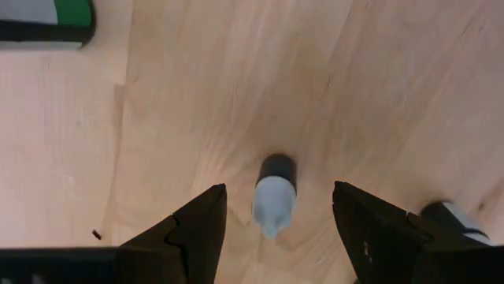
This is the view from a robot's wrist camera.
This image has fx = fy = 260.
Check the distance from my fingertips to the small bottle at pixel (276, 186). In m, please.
I estimate 0.011 m.
